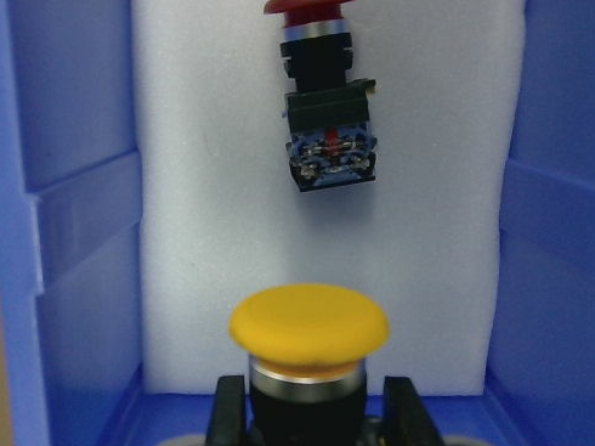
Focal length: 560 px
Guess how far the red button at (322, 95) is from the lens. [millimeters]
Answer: Around 225 mm.
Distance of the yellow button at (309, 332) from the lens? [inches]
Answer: Around 5.2 in.
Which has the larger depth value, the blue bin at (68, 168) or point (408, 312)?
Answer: Point (408, 312).
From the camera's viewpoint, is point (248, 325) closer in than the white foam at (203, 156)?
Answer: Yes.
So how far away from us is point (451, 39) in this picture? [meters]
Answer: Around 0.249 m.
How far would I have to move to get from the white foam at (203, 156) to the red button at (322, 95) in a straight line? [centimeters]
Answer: Around 6.7 cm.
